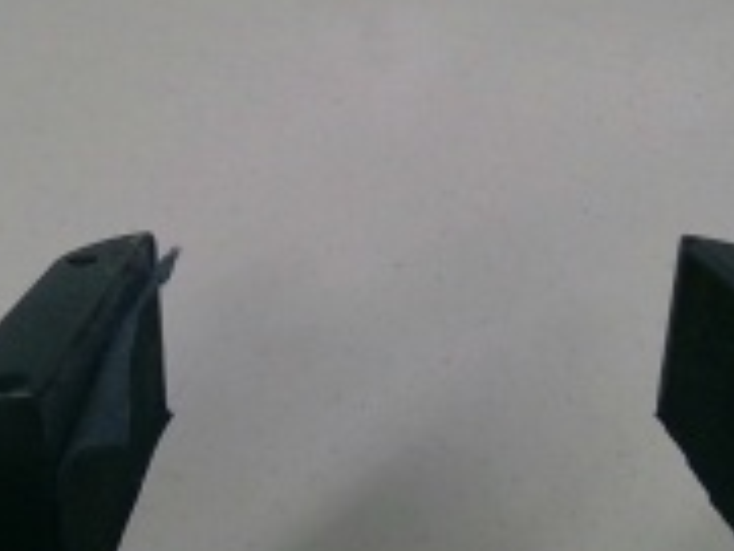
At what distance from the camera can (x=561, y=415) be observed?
176mm

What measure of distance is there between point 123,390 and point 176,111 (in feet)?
0.496

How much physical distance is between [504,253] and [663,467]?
0.061 m

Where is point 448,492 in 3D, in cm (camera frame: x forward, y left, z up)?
(17.1, -1.5, -4.2)

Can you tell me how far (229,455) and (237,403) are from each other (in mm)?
11

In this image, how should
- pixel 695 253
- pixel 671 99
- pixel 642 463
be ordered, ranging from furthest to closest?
pixel 671 99 > pixel 642 463 > pixel 695 253

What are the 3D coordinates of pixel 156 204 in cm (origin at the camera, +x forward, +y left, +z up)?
(21.0, 5.1, 1.7)

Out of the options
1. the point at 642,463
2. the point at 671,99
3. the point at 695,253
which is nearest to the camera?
the point at 695,253

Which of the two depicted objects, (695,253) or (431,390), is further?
(431,390)

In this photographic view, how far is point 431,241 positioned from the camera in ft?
0.666

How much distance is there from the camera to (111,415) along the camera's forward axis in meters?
0.085

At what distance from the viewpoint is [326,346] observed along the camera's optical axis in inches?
7.41

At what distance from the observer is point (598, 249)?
0.659ft

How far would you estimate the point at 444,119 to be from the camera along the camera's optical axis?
0.223m

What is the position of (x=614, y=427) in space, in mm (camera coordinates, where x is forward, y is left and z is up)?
(167, -46, -28)

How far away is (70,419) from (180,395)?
0.353 feet

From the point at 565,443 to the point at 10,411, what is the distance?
4.64 inches

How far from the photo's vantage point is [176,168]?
21.6 centimetres

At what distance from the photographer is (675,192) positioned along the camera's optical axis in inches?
8.23

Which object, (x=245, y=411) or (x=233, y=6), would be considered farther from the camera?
(x=233, y=6)

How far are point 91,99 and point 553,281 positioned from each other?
12.9 centimetres

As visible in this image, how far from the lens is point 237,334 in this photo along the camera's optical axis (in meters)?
0.189
